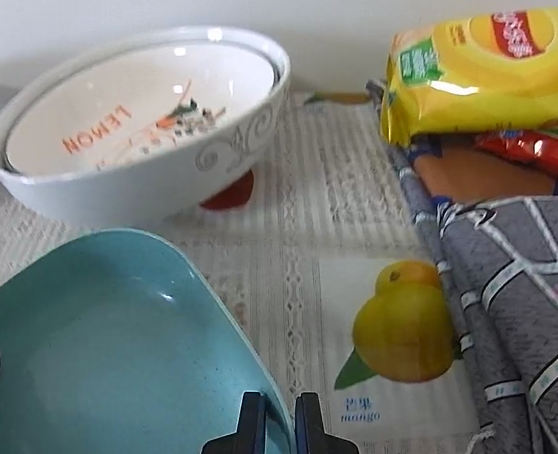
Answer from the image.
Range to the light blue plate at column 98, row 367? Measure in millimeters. approximately 138 mm
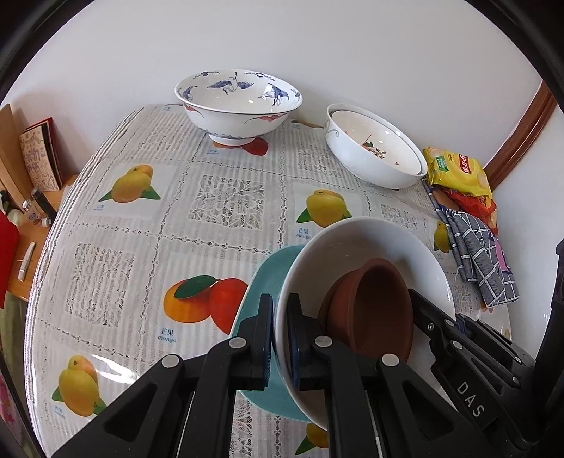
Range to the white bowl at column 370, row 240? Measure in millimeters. approximately 129 mm
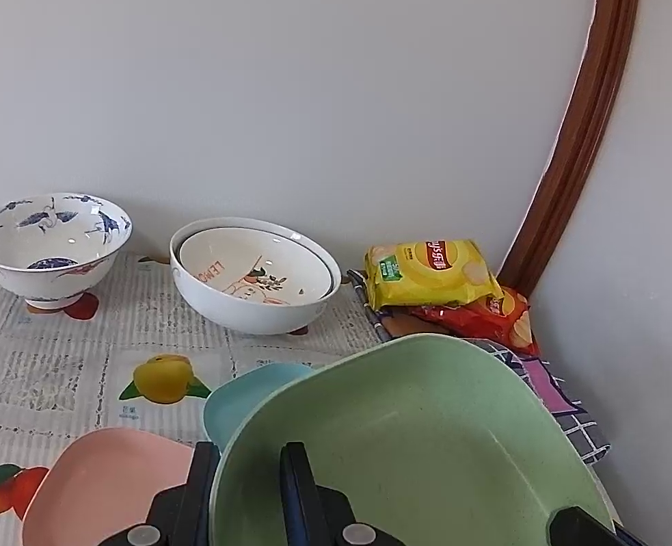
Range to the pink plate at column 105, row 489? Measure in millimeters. approximately 235 mm
